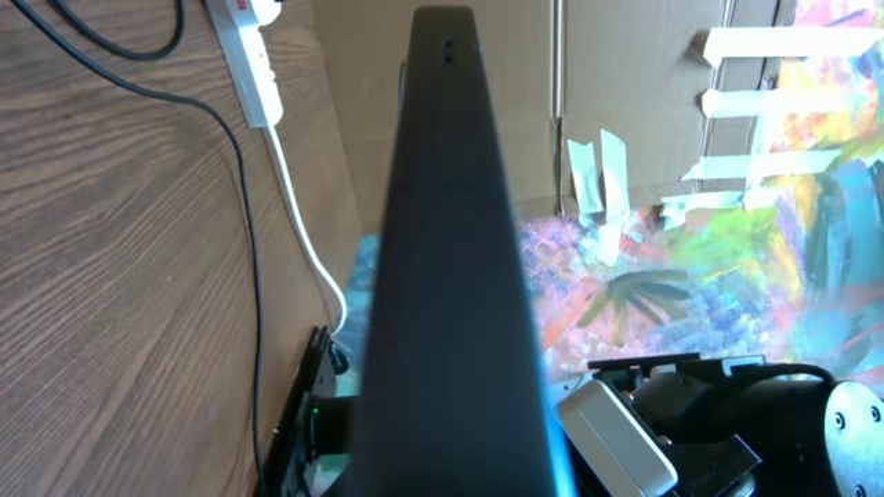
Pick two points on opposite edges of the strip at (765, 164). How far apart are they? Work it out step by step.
Physical size ≈ 32.1 cm
Opposite edges: (690, 169), (831, 161)
Size in the image = sqrt((831 - 690)^2 + (169 - 161)^2) = 141 px
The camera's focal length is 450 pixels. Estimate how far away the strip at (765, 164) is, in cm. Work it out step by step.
Distance = focal length * physical size / size in the image = 450 * 32.1 / 141 = 102.4 cm
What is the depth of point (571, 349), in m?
1.198
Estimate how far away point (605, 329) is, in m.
1.168
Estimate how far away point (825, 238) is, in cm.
107.6
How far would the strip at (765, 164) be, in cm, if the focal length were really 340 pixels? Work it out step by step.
Distance = focal length * physical size / size in the image = 340 * 32.1 / 141 = 77.4 cm
